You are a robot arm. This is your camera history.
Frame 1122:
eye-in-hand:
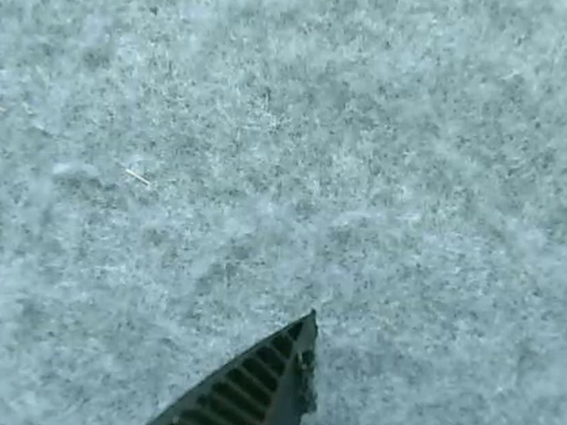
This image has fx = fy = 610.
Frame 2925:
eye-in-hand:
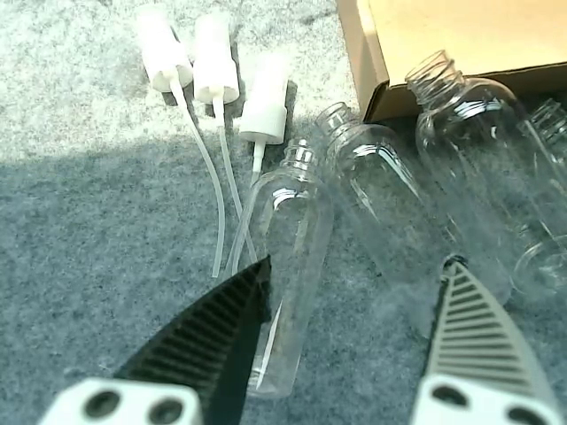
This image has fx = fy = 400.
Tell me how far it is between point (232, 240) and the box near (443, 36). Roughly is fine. 0.16 meters
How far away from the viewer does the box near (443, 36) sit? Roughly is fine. 0.22 meters
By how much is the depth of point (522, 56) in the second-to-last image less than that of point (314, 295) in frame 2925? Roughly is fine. 0.07 meters
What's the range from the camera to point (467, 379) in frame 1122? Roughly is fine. 0.13 meters
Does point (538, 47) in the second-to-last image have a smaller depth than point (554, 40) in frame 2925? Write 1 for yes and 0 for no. 1
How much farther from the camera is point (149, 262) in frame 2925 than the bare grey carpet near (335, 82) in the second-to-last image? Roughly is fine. 0.07 meters
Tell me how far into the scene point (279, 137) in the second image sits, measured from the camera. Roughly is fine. 0.20 meters
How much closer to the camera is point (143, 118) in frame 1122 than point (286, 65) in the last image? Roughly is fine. 0.07 meters
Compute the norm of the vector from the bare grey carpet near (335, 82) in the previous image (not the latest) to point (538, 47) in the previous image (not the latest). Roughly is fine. 0.04 meters
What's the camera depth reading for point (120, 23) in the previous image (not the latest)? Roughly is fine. 0.15 meters
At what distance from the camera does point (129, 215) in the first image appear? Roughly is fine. 0.14 meters
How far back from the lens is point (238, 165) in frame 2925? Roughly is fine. 0.21 meters
